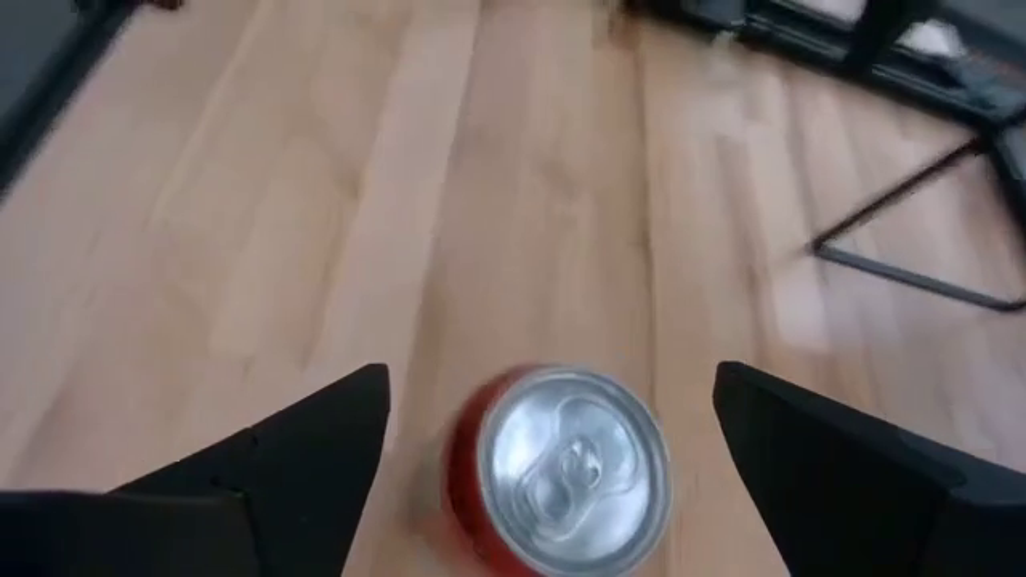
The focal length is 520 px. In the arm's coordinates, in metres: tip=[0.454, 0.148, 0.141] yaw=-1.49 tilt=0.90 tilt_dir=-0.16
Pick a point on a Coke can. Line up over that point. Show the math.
Coke can: at (550, 481)
Going straight down, the gripper lands at: (514, 417)
Gap right in the image ≈ 0.010 m
Gap up in the image ≈ -0.015 m
Image right, in the arm's axes = (cos(yaw), sin(yaw)) = (cos(-1.49), sin(-1.49)) = (0.081, -0.997)
Image up, in the arm's axes = (-sin(yaw), cos(yaw)) = (0.997, 0.081)
Move = gap right * image right + gap up * image up = 0.010 * (0.081, -0.997) + (-0.015) * (0.997, 0.081) = (-0.014, -0.011) m
Goal = tip + move = (0.454, 0.148) + (-0.014, -0.011) = (0.440, 0.137) m
Length of the move = sqrt((-0.014)^2 + (-0.011)^2) = 0.018 m
Lined up already (within 0.02 m)? 0.018 < 0.02, so yes
